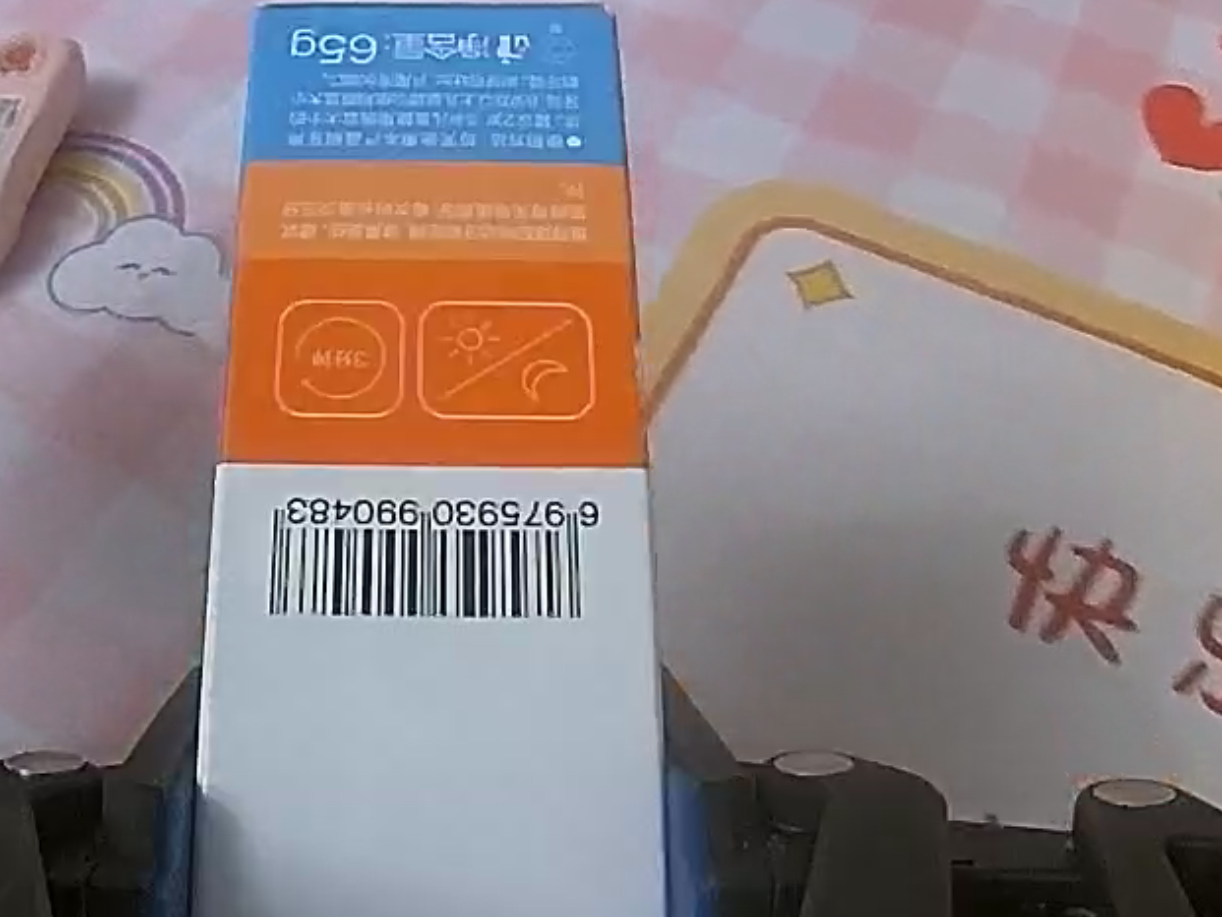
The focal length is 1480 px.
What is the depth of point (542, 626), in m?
0.116
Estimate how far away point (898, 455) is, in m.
0.281
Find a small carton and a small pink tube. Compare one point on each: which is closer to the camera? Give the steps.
Small carton: at (429, 760), depth ≈ 11.1 cm
Small pink tube: at (2, 128), depth ≈ 33.5 cm
Comparison: 11.1 < 33.5
Answer: small carton
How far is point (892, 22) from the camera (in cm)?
37.1
